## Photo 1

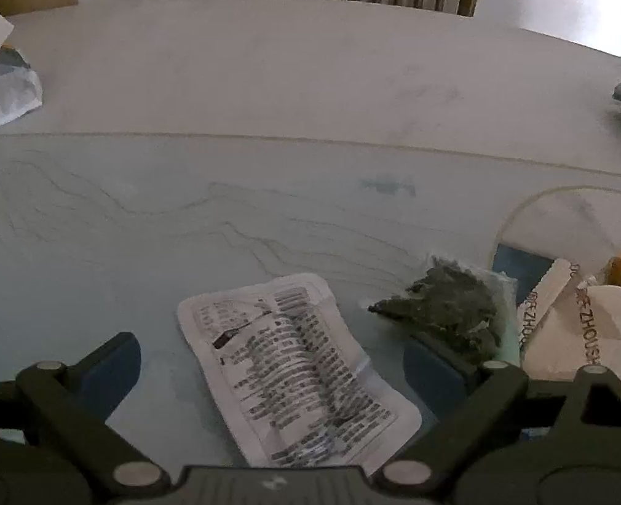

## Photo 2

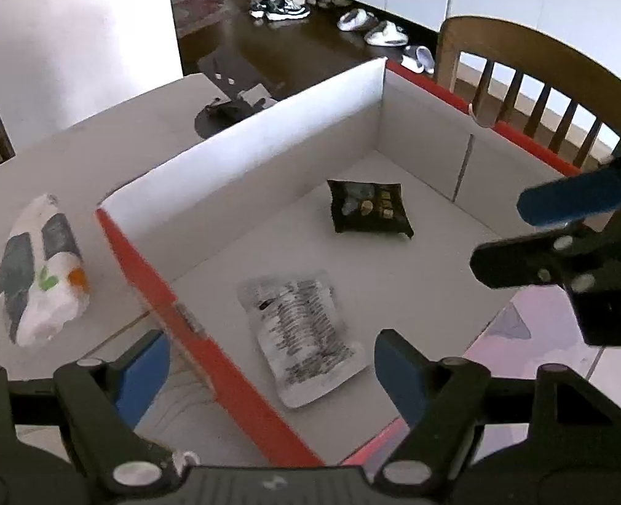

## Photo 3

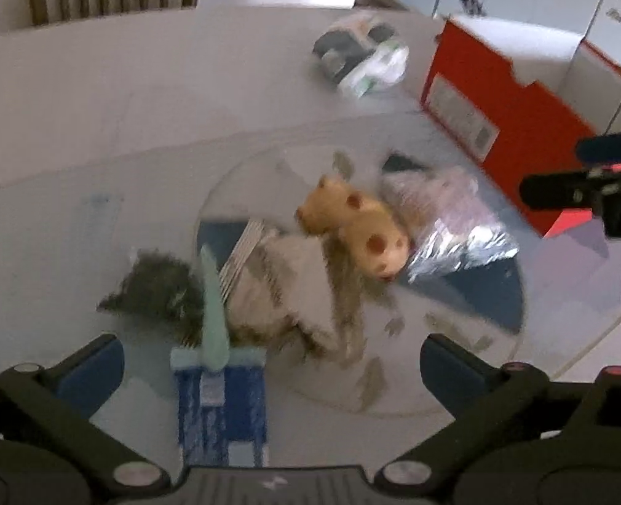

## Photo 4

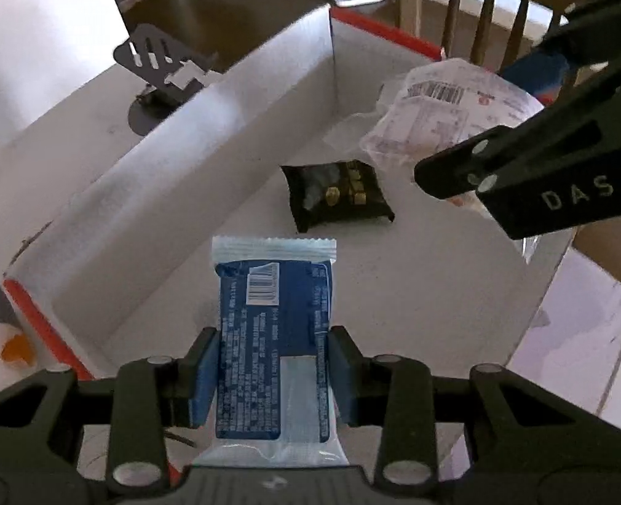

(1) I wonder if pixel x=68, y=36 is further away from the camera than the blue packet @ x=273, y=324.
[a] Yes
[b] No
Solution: [a] Yes
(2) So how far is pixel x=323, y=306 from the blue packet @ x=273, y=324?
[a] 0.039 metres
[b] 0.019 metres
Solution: [b] 0.019 metres
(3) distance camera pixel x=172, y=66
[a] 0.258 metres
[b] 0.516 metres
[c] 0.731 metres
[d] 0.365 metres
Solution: [d] 0.365 metres
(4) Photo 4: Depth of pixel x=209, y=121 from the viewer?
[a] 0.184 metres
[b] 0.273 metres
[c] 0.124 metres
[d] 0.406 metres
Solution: [b] 0.273 metres
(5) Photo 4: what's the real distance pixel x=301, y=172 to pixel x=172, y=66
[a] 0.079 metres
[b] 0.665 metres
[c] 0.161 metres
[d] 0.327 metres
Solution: [c] 0.161 metres
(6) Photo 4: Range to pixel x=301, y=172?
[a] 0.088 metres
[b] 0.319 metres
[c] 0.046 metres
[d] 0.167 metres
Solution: [b] 0.319 metres
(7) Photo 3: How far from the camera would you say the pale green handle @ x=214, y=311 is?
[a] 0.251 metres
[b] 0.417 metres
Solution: [a] 0.251 metres
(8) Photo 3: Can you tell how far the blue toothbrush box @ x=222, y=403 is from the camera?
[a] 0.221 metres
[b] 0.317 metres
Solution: [a] 0.221 metres
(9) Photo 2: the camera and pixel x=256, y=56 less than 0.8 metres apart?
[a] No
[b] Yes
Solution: [a] No
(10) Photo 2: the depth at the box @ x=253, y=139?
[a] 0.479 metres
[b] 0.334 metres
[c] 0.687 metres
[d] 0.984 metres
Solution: [b] 0.334 metres
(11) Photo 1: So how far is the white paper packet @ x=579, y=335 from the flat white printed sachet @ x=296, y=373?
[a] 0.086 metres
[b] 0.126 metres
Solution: [b] 0.126 metres
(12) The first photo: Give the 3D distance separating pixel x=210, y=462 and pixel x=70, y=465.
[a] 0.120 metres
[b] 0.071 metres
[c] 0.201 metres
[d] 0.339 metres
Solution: [a] 0.120 metres
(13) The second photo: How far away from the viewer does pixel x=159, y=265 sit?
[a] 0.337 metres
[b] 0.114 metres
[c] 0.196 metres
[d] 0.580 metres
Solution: [a] 0.337 metres
